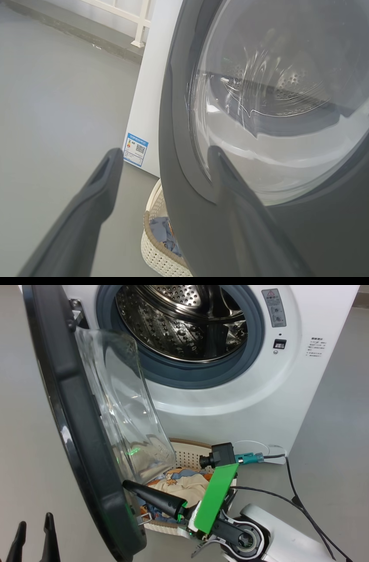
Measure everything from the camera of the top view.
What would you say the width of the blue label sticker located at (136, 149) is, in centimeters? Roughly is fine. 6
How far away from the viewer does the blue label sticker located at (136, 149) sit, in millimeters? 609
